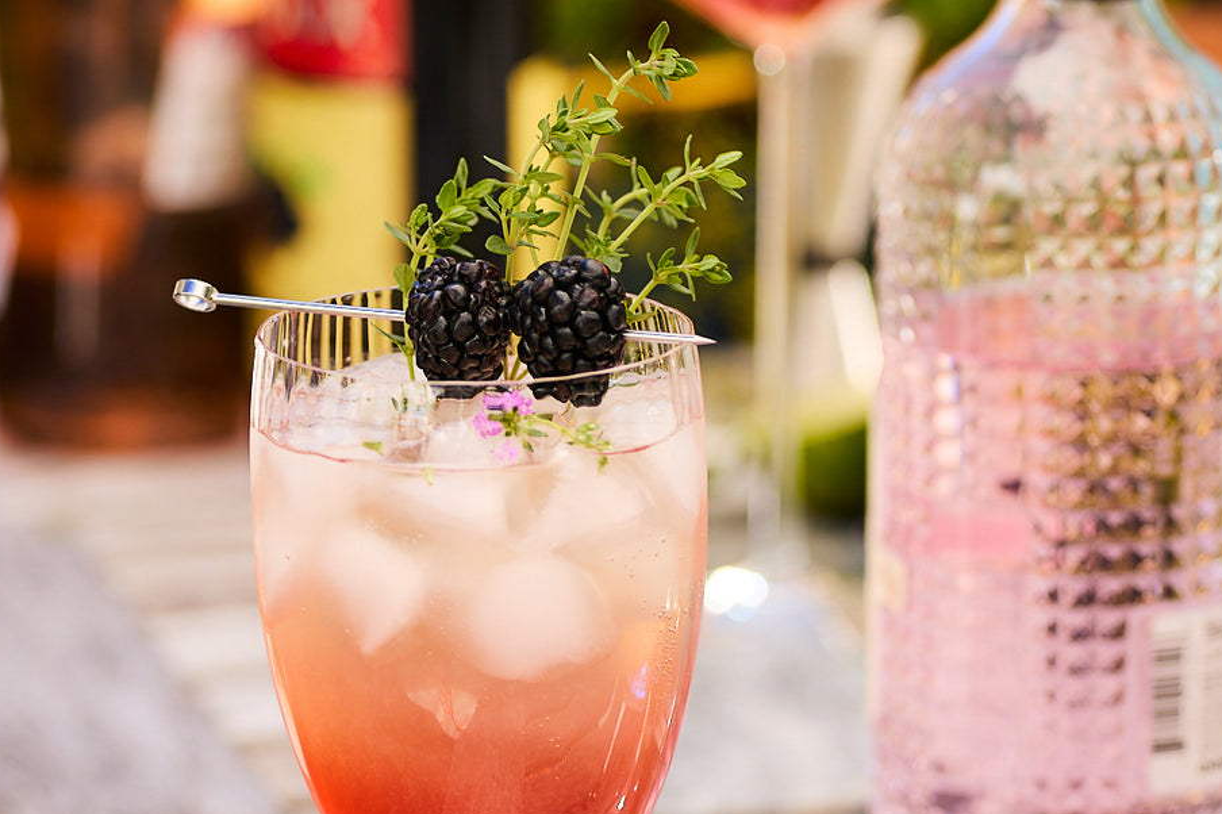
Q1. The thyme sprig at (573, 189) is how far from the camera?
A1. 74.5 centimeters.

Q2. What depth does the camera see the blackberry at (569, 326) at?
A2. 73.3 centimeters.

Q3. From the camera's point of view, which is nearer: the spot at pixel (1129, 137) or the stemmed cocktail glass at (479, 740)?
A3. The stemmed cocktail glass at (479, 740).

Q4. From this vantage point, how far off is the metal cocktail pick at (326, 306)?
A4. 76.9 centimeters.

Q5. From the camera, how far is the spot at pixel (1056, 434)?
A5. 88.0 centimeters.

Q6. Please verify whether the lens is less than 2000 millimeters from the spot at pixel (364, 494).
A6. Yes.

